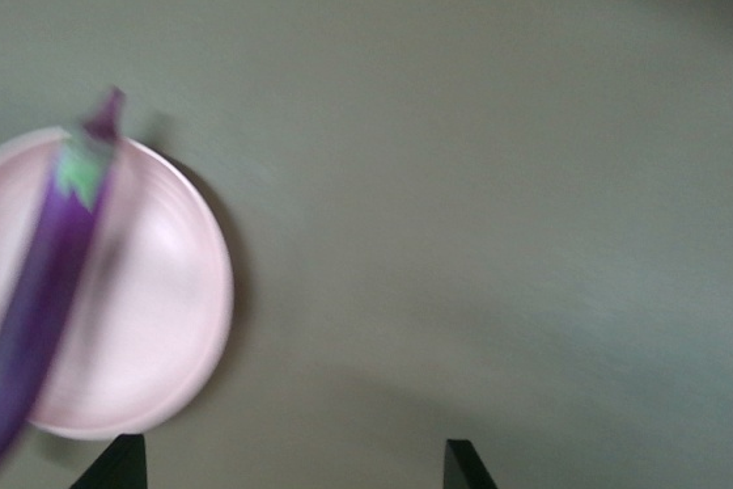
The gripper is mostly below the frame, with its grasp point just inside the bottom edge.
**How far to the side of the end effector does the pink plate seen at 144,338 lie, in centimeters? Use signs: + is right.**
-11.4

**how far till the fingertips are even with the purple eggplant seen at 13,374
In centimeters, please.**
12.9

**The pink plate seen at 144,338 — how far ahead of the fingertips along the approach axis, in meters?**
0.180

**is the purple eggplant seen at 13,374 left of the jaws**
yep

